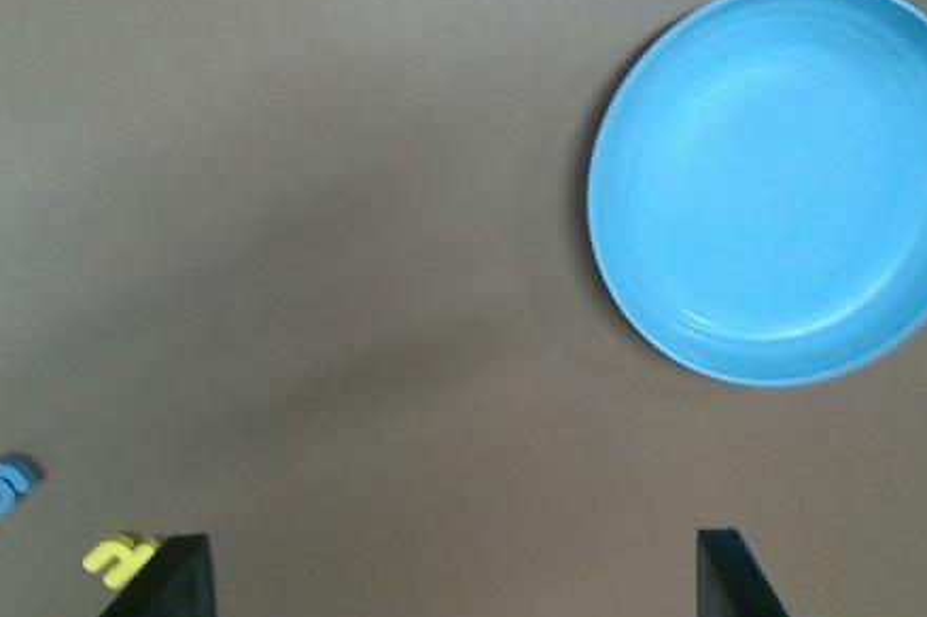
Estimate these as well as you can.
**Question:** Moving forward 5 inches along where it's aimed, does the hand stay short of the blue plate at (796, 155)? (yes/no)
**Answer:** yes

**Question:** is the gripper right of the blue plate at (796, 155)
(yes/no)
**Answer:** no

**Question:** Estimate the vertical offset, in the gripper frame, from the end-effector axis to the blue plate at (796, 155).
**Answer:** 3.0 inches up

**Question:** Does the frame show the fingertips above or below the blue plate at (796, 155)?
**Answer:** below

